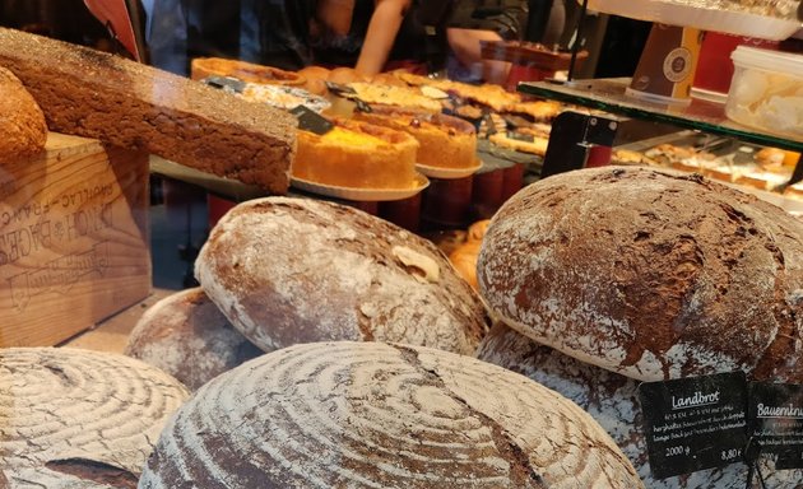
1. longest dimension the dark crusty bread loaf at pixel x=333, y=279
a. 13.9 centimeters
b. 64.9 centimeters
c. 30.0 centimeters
c
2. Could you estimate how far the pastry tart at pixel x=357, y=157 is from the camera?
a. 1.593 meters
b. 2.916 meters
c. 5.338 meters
a
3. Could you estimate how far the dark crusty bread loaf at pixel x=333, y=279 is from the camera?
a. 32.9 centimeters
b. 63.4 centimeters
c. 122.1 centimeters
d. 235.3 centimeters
c
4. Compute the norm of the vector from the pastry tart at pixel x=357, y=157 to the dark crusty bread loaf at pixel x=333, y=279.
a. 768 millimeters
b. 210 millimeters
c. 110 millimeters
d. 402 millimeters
d
